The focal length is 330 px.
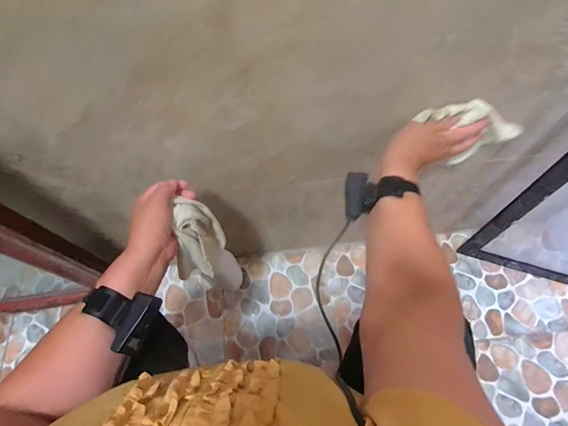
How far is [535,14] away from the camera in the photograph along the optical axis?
37.3cm

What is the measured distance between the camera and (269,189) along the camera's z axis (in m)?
0.674

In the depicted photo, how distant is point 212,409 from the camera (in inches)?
10.15

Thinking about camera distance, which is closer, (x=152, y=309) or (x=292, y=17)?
(x=292, y=17)

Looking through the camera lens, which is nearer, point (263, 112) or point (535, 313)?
point (263, 112)

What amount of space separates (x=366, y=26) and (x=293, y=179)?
1.063ft

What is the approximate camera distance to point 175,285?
987 millimetres

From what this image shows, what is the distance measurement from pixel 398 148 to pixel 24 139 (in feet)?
1.771

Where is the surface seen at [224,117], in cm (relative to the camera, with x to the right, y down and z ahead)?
(-8.6, -13.7, 46.5)

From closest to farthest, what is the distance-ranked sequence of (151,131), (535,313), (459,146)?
(151,131) < (459,146) < (535,313)

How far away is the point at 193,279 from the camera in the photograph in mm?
944

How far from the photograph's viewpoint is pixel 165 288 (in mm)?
955

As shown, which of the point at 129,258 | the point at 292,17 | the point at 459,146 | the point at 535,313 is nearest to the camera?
the point at 292,17

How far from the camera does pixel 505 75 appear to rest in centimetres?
45.1

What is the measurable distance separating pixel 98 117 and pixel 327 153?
35.5cm

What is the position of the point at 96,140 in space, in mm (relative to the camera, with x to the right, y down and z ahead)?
(-282, -109, 489)

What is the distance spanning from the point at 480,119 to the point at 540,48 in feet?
0.360

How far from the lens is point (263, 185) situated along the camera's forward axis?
2.137 ft

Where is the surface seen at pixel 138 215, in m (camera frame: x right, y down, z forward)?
(-0.200, 0.004, 0.448)

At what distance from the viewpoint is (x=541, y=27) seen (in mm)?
390

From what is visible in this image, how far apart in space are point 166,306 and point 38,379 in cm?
58.3

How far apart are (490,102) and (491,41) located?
113 mm

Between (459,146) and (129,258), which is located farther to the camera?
(459,146)
